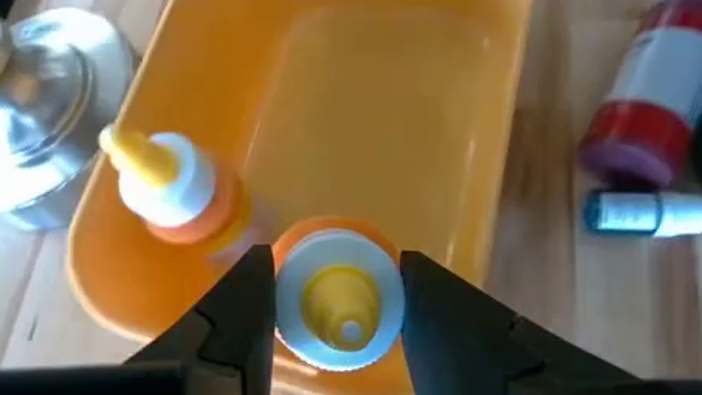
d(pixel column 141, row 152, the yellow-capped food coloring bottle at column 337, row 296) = 83 mm
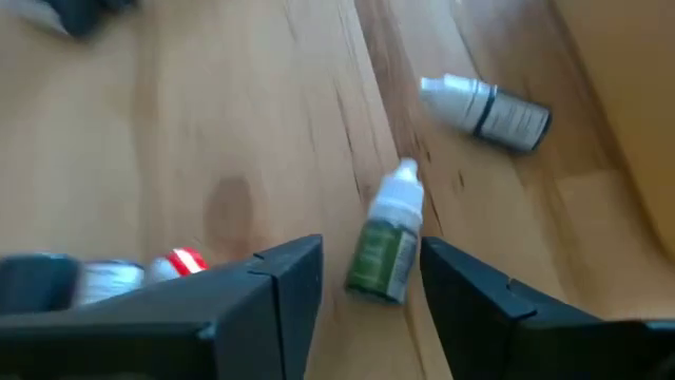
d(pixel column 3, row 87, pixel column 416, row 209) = 166 mm
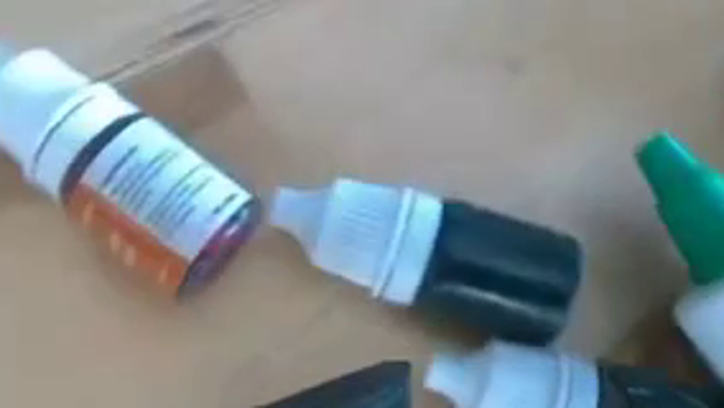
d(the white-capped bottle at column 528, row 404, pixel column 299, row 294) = 42 mm
